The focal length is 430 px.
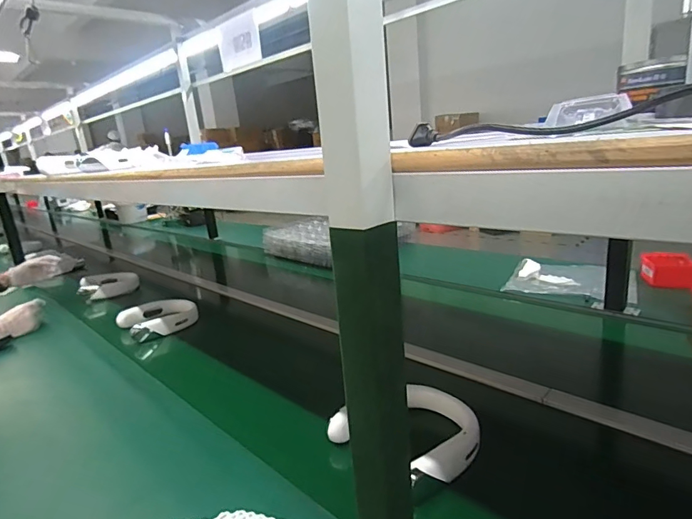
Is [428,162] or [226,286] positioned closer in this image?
[428,162]

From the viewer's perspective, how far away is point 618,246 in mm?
1041

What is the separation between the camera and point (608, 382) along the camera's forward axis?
1.120m

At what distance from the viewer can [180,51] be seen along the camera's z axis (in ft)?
6.951

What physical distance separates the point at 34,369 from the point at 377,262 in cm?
111.5

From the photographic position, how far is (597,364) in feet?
3.753

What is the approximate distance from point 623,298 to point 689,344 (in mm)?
179

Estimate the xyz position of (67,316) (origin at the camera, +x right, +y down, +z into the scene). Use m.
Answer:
(-0.873, 0.178, 1.347)

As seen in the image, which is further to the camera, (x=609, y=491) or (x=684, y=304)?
(x=684, y=304)

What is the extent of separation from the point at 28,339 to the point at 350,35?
135.6 cm

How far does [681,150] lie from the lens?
0.723 ft

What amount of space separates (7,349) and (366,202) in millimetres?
1302

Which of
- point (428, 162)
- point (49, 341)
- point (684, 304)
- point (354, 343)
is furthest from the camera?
point (49, 341)

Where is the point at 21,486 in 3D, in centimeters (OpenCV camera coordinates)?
(-48.2, 33.7, 63.8)

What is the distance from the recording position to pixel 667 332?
105.8cm

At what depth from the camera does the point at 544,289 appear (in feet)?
3.966

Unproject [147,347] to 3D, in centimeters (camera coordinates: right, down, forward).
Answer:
(-56.8, 25.2, 123.1)

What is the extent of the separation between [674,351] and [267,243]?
1503 millimetres

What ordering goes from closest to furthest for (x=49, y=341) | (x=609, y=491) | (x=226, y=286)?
(x=609, y=491)
(x=49, y=341)
(x=226, y=286)

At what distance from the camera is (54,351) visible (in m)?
1.167

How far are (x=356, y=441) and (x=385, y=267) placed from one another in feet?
0.563

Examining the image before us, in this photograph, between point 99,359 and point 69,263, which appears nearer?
point 99,359

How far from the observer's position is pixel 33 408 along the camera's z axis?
859 mm
